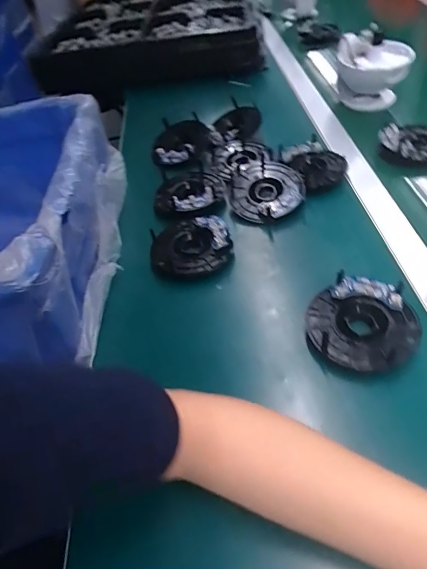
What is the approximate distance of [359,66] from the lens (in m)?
0.64

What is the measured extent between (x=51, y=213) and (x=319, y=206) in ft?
1.10

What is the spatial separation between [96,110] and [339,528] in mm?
595

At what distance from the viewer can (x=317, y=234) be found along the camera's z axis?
498 mm

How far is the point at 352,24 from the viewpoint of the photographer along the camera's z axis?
111.1 cm

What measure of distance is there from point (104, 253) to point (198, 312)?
0.15 m

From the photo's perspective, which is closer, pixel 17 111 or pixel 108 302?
pixel 108 302

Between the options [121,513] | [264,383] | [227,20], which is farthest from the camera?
[227,20]

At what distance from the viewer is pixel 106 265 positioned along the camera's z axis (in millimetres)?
478

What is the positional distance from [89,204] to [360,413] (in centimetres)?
36.5

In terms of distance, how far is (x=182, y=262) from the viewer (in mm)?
469

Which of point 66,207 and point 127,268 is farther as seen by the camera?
point 127,268

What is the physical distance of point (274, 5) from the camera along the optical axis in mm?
1374

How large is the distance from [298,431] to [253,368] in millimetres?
134

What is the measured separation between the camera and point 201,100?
82.9 cm

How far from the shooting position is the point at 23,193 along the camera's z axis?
29.23 inches

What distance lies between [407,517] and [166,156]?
1.837ft

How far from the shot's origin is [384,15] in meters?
1.15

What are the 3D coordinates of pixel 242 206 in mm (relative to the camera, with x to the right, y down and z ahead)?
(40, -107, 531)

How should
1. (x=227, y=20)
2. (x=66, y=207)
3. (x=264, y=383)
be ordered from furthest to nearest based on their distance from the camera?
(x=227, y=20) → (x=66, y=207) → (x=264, y=383)

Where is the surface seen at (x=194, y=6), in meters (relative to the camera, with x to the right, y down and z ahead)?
(-0.049, -0.718, 0.997)

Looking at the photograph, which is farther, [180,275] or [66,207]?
[180,275]

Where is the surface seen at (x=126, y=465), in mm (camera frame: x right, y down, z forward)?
(-67, 139, 297)
